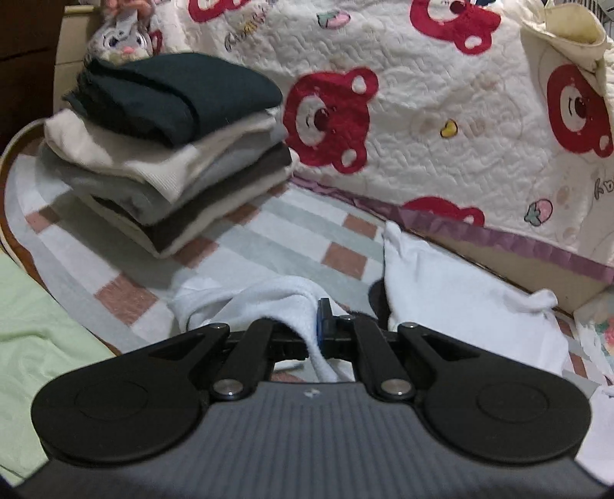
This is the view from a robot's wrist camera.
line length the checked blanket seen at (x=269, y=230) to the bear-print quilt seen at (x=422, y=115): 0.385 m
sensor-to-bear-print quilt seen at (x=422, y=115) distance: 0.518 m
sensor-to-spot at (x=302, y=418) distance: 0.051 m
3D dist the white garment seen at (x=453, y=292) to the plush toy seen at (x=123, y=38): 0.948 m
line length the spot at (x=459, y=194) to the spot at (x=434, y=305): 0.274 m
distance from the spot at (x=412, y=29) to the spot at (x=164, y=253): 0.621 m
lens-to-plush toy seen at (x=123, y=38) distance: 0.473 m
the white garment seen at (x=453, y=292) depth estimate: 0.468 m
